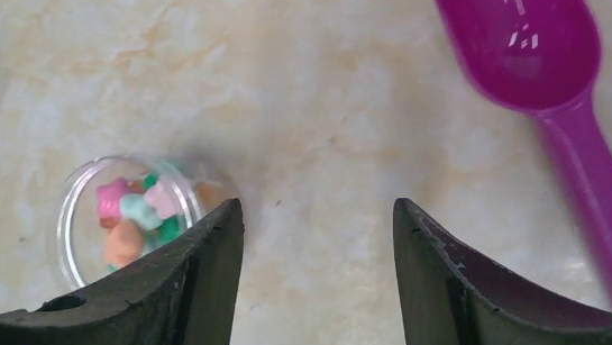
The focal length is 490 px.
which way to nudge the arm for the magenta scoop, left or right
[A] right [B] left
A
find the forward offset of the jar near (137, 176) from the fingertips along the gripper's pointing direction
[A] 3 inches [B] 1 inch
A
Along the approach vector, what's the offset from the TCP to the magenta scoop?
[A] 2 inches [B] 4 inches
B
What direction, left or right, puts the gripper in line with the jar?
[A] right [B] left
B
